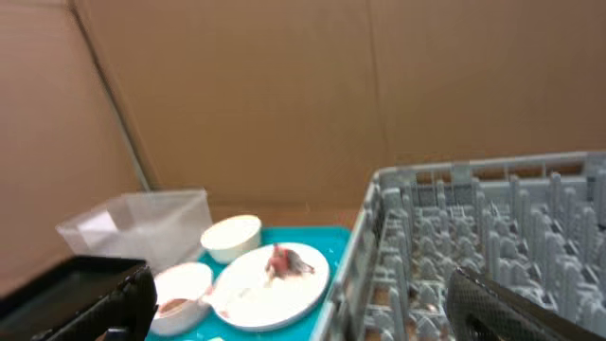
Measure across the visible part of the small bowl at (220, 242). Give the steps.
Actual size ≈ 11.1 cm
Opposite edges: (209, 250), (260, 222)
Size in the image = √((260 − 209)² + (250 − 222)²) = 58 px
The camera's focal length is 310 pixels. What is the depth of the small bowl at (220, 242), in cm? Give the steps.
Distance = focal length × actual size ÷ size in the image = 310 × 11.1 ÷ 58 = 59.3 cm
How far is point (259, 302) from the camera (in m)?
0.456
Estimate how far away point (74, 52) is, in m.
0.895
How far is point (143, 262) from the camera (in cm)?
60.0
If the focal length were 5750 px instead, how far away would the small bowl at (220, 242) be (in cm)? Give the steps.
Distance = focal length × actual size ÷ size in the image = 5750 × 11.1 ÷ 58 = 1100.4 cm
